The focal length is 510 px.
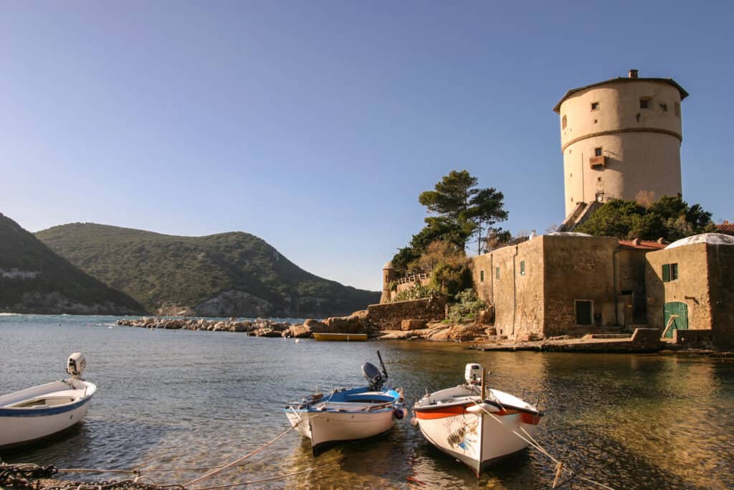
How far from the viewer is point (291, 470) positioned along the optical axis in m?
7.87

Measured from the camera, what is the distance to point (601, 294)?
1074 inches

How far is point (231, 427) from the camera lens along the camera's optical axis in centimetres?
1058

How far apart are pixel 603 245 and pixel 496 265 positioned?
7397mm

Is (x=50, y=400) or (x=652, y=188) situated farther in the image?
(x=652, y=188)

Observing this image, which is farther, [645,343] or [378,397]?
[645,343]

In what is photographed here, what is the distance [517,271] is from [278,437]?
77.0 ft

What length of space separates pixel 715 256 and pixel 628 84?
21.6 m

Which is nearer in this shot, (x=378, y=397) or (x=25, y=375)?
(x=378, y=397)

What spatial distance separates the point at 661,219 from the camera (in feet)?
112

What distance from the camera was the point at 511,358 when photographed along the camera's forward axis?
73.2 ft

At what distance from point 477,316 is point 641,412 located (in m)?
22.8

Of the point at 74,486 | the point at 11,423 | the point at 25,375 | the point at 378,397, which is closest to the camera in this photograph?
the point at 74,486

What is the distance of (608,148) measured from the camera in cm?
4034

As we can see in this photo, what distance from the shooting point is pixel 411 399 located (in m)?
13.1

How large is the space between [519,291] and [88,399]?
936 inches

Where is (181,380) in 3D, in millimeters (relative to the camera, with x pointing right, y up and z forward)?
(-6347, -4640, 17422)

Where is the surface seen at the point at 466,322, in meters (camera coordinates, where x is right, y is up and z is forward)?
(6.76, -5.27, 34.66)

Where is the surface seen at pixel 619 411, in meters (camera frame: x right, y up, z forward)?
(5.76, -3.79, 11.59)

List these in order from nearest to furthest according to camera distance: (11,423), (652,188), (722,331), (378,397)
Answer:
(11,423) < (378,397) < (722,331) < (652,188)

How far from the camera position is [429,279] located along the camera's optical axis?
141 feet

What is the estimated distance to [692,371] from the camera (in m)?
17.7

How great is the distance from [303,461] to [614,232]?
32.1m
